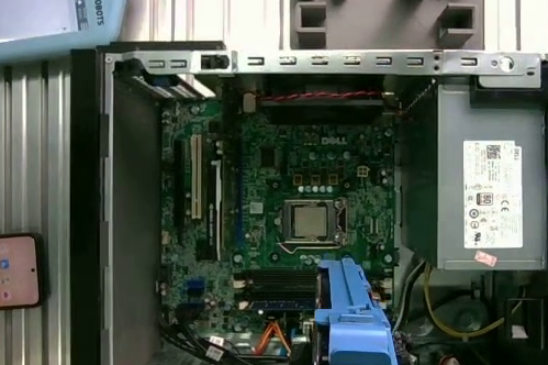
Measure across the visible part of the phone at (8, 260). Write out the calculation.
True span: about 7.8 cm
Edges: (8, 234), (8, 308)
Span in the image = 308 - 234 = 74 px
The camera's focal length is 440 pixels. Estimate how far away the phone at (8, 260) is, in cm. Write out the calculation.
Depth = focal length * true span / span in the image = 440 * 7.8 / 74 = 46.4 cm
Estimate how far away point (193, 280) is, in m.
0.45
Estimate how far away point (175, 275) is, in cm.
45.1
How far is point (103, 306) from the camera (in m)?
0.30
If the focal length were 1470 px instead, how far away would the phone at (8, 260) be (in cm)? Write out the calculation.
Depth = focal length * true span / span in the image = 1470 * 7.8 / 74 = 154.9 cm
